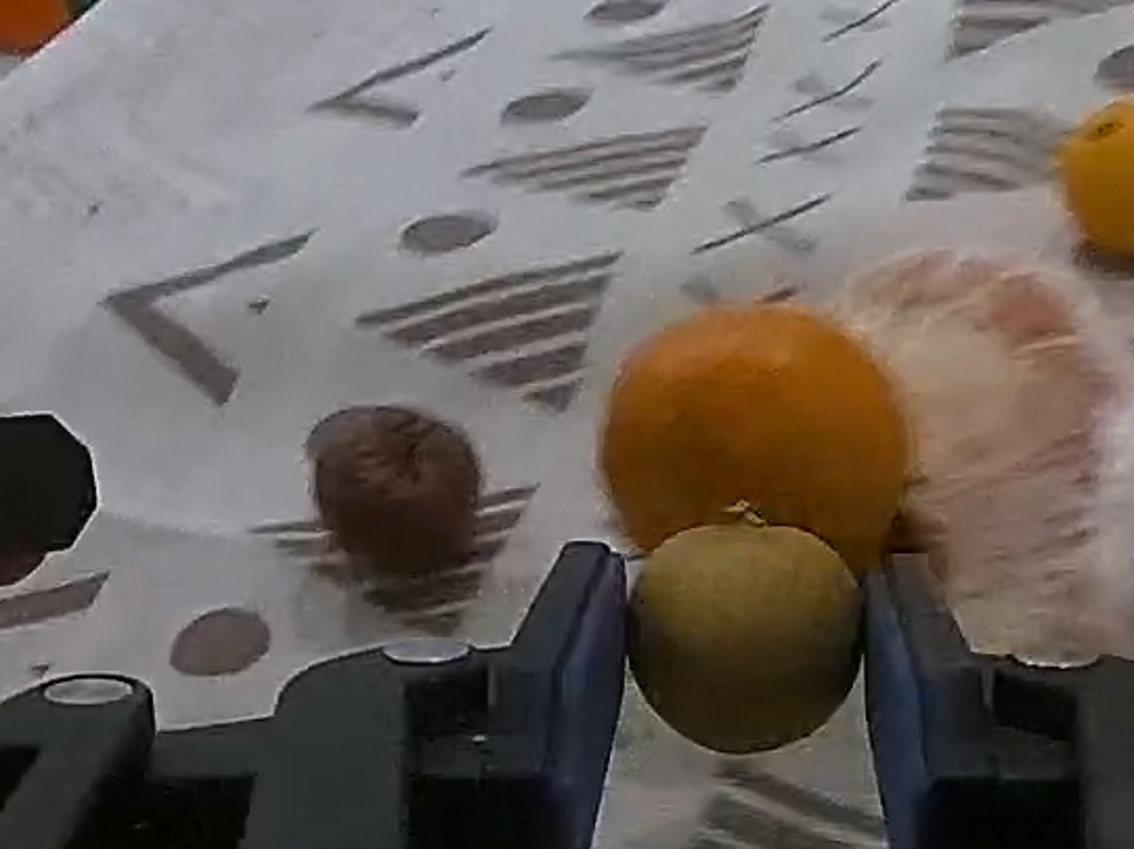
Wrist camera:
Q: Tell me if the small brown fruit near column 401, row 476 is wider than 4cm. Return JSON.
A: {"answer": false}
Q: How far do you reckon the small brown fruit near column 401, row 476 is from the yellow-green round fruit near column 738, row 619 (centimetres)? Return JSON.
A: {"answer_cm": 11.3}
Q: How far off is the yellow-green round fruit near column 738, row 619 from whoever took this picture (centimetres)? Return JSON.
A: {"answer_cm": 12.6}
